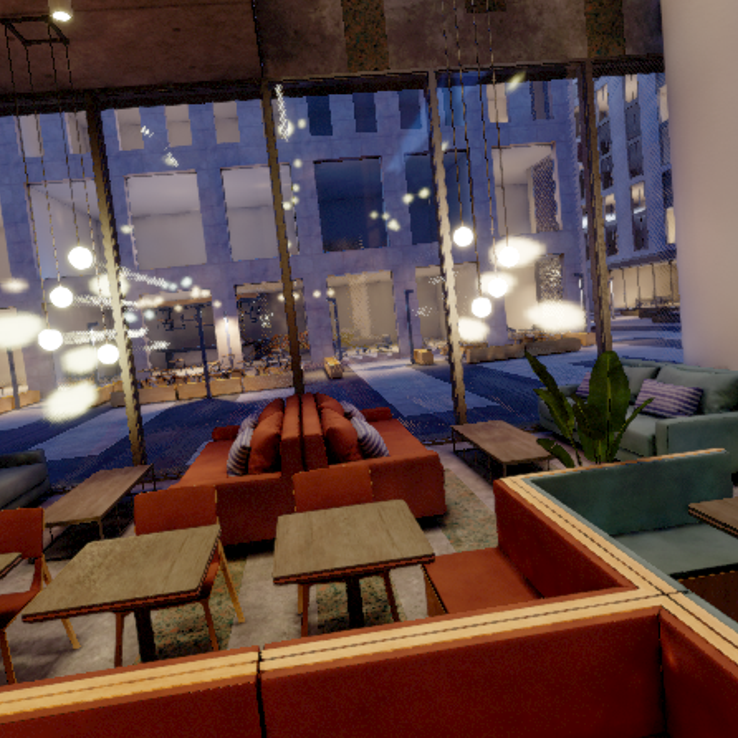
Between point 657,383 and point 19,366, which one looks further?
point 19,366

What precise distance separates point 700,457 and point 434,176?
4710 mm

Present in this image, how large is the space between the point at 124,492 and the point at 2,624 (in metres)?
2.52

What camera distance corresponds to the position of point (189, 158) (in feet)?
71.9

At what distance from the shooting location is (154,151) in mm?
21693

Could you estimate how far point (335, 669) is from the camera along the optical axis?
56.6 inches

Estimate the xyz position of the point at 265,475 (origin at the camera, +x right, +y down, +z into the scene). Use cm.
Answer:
(-80, 81, 407)

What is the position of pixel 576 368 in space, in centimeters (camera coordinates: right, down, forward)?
(584, -5, 1518)

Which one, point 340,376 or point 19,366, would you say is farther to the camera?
point 19,366

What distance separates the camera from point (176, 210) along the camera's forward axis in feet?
94.7

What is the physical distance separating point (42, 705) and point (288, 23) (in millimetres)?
6782

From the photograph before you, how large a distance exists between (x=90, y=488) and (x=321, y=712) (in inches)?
177

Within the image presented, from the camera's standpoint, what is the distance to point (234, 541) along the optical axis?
4023 mm

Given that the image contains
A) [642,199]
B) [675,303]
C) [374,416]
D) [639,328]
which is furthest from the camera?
[642,199]

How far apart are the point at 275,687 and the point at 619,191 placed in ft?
173

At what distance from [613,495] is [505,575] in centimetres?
75

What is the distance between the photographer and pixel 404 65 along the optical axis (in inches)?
247

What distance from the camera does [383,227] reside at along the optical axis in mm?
31208

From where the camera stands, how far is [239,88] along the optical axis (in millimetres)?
6126

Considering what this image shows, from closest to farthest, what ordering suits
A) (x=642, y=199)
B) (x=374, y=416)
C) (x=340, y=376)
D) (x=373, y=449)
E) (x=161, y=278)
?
(x=373, y=449), (x=374, y=416), (x=340, y=376), (x=161, y=278), (x=642, y=199)

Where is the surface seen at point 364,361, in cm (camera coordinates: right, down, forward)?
(-22, -38, 2370)

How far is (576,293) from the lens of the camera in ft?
81.2

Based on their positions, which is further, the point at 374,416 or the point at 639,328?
the point at 639,328
